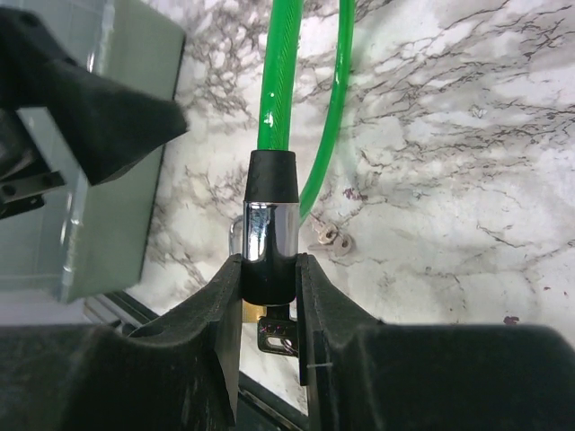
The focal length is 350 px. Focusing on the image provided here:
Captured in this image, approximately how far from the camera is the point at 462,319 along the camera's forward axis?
0.241 m

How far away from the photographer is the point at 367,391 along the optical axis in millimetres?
38

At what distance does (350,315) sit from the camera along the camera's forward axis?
8.2cm

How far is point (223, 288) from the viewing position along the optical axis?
0.339 ft

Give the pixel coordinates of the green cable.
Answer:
(278, 81)

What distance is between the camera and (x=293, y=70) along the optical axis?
12.9cm

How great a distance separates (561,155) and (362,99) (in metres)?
0.152

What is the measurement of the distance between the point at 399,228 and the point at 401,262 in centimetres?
2.7

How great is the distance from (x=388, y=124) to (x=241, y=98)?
19.8 centimetres

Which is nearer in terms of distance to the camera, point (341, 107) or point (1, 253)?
point (341, 107)

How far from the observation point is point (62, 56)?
7.28 inches

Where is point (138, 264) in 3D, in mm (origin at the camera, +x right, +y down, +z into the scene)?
(-237, 73, 548)

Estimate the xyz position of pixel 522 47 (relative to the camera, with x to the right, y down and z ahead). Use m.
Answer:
(0.150, -0.111, 0.225)

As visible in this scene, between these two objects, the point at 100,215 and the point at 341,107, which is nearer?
the point at 341,107

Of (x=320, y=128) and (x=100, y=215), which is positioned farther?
(x=100, y=215)

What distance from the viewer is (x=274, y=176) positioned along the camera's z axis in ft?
0.416

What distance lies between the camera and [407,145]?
0.274 metres

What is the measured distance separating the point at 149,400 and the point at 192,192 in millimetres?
437
